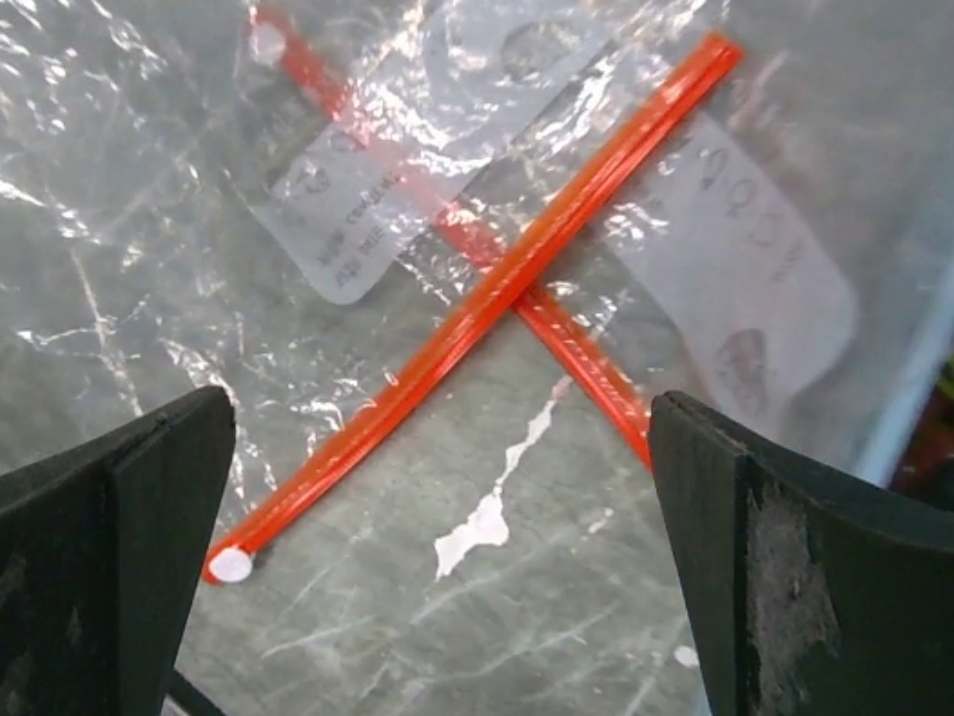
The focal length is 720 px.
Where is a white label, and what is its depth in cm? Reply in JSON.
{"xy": [710, 234], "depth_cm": 23.3}
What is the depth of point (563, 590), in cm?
24.8
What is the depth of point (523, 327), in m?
0.250
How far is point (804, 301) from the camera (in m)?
0.227
